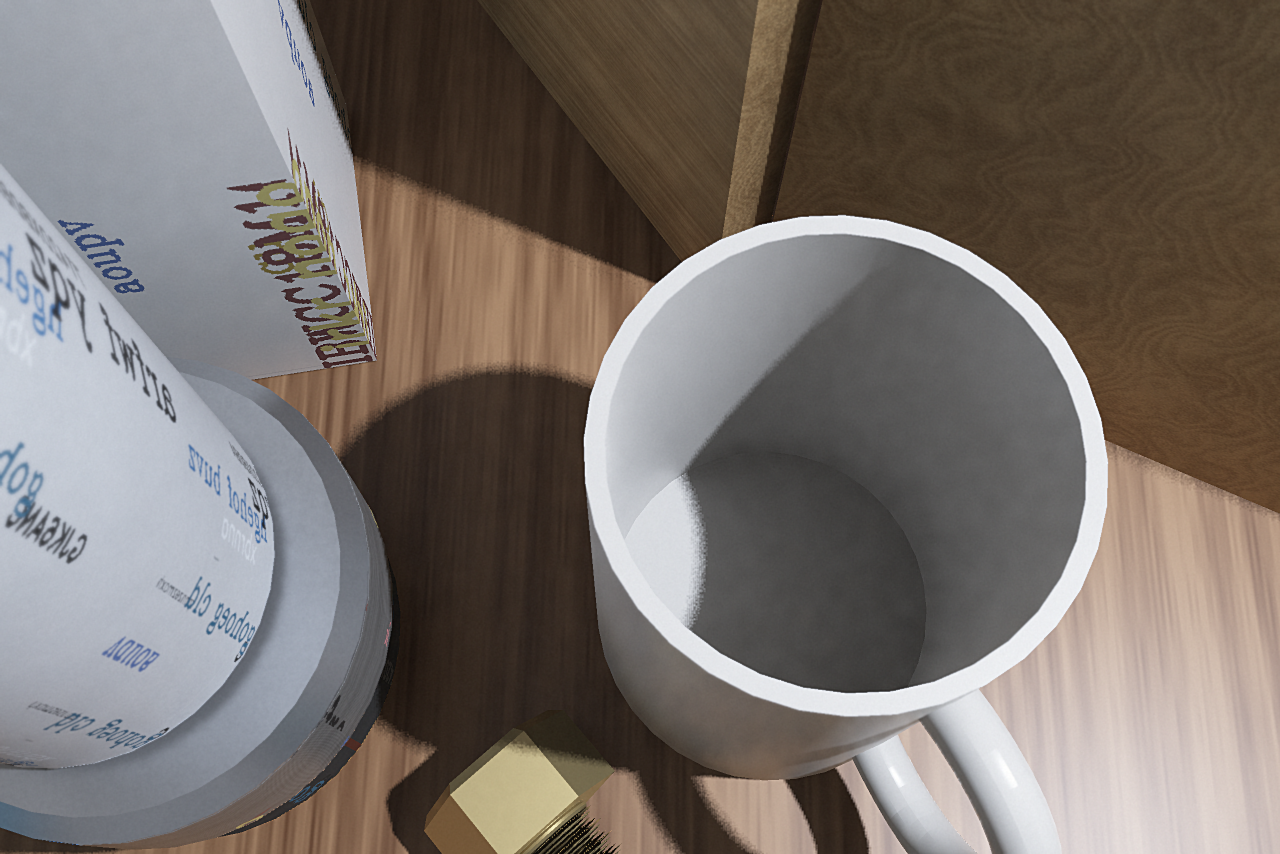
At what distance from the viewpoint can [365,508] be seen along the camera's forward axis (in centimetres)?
25.2

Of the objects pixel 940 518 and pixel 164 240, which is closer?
pixel 164 240

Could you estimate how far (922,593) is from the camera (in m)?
0.299

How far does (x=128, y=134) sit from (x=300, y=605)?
8.1 centimetres

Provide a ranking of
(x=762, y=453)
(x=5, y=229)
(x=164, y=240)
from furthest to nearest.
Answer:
(x=762, y=453), (x=164, y=240), (x=5, y=229)

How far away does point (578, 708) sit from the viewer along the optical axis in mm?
294

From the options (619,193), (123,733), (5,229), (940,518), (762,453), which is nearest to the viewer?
(5,229)

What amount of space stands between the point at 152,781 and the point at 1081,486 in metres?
0.152

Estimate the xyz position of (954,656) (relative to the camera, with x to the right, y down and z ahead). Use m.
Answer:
(0.057, 0.042, 0.248)

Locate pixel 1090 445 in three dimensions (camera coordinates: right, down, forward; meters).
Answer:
(0.065, 0.003, 0.196)

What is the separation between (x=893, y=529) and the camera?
30.4 cm

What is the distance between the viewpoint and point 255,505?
219mm

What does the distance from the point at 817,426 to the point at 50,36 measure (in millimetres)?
164

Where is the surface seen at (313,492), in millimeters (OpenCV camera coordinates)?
(-56, 11, 236)

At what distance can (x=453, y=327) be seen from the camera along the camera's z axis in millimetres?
322

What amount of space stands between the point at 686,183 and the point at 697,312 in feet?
0.261

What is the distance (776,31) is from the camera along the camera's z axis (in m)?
0.226

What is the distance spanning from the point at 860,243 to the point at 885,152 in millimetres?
48

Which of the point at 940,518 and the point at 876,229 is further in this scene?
the point at 940,518

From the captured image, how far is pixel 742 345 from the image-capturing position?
0.245m

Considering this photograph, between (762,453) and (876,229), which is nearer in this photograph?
(876,229)

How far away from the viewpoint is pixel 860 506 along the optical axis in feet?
1.002

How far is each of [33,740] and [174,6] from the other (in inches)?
4.08
